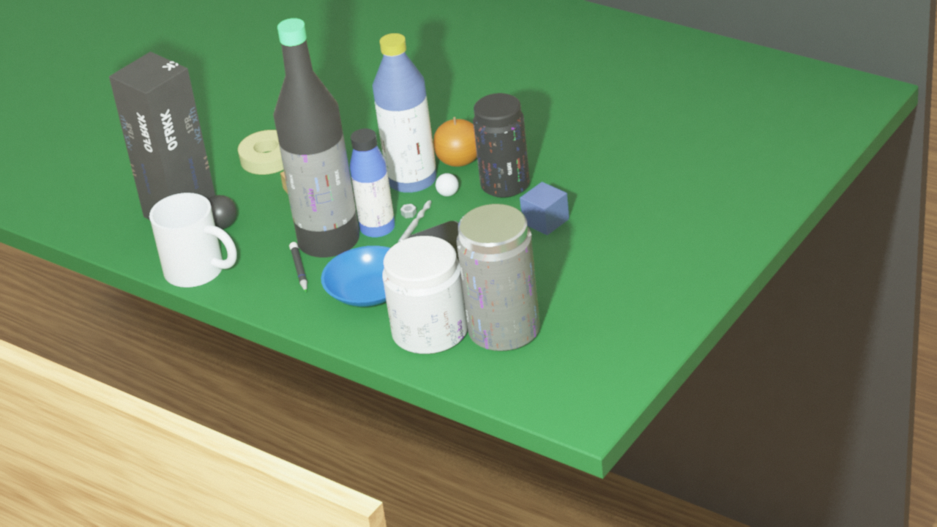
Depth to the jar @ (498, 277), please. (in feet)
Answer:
7.1
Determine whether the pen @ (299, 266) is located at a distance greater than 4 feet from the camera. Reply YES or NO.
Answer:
YES
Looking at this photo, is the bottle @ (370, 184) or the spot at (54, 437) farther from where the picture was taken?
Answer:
bottle @ (370, 184)
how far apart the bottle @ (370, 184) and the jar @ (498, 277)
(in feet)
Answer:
0.9
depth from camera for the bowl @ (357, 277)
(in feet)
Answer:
7.7
